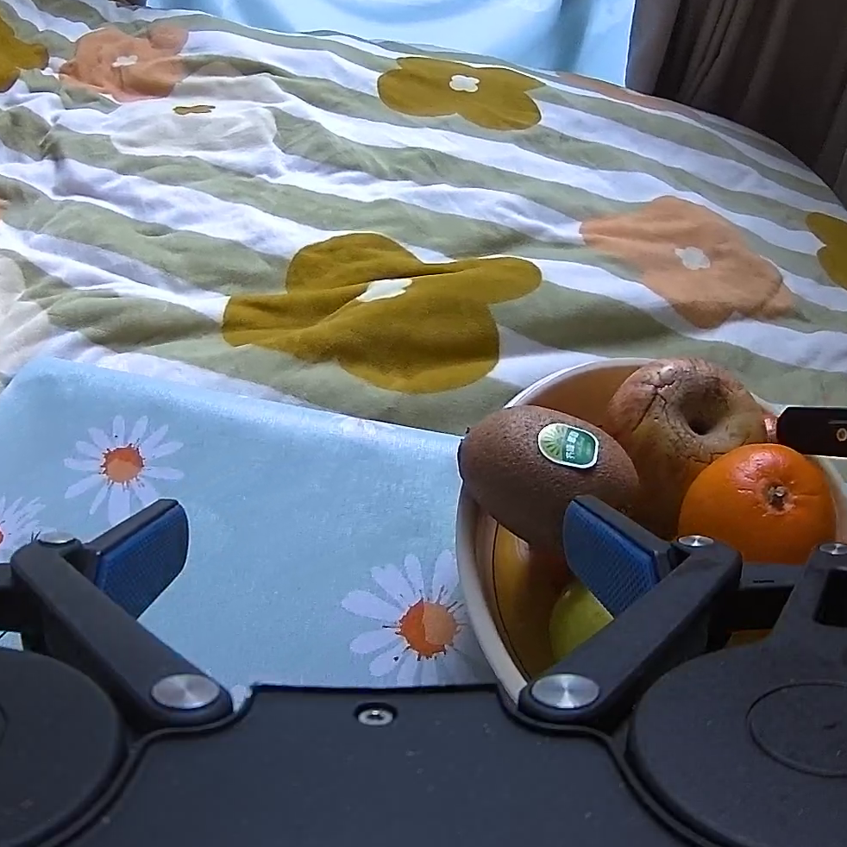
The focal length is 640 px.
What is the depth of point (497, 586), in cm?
22.2
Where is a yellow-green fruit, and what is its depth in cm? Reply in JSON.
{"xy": [580, 613], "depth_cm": 18.7}
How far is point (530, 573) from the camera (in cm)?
22.6
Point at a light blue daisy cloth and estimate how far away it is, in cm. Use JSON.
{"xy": [321, 574], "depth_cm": 23.7}
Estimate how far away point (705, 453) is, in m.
0.216
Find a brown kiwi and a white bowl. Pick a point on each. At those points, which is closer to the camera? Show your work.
Brown kiwi: pixel (512, 480), depth ≈ 20.4 cm
White bowl: pixel (580, 391), depth ≈ 27.4 cm
Depths: 20.4 < 27.4
Answer: brown kiwi
